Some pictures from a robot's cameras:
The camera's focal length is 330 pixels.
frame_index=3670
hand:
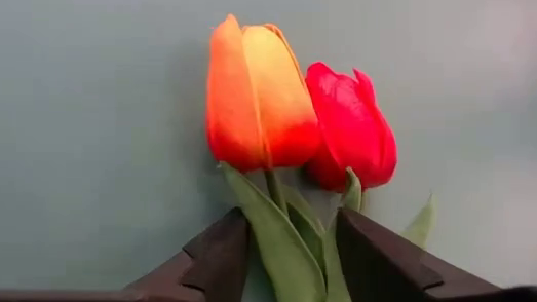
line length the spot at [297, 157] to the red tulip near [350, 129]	20mm
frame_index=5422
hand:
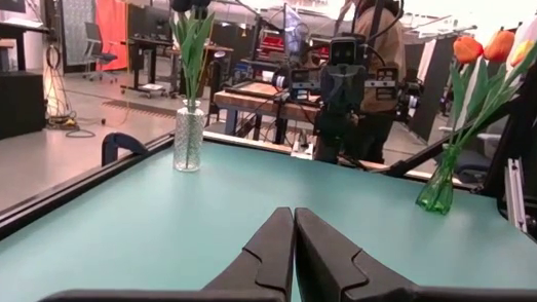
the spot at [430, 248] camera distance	490mm
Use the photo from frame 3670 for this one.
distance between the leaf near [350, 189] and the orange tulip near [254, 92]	42mm
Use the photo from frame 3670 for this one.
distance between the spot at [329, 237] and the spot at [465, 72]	130mm
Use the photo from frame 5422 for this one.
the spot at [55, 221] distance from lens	414mm
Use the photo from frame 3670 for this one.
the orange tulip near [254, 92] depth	87mm
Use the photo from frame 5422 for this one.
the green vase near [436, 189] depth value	635mm
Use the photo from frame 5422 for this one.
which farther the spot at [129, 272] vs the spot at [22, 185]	the spot at [22, 185]
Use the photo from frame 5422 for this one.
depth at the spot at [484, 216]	637mm
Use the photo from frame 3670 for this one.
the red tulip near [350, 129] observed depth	101mm
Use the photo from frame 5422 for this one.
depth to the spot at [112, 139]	666mm
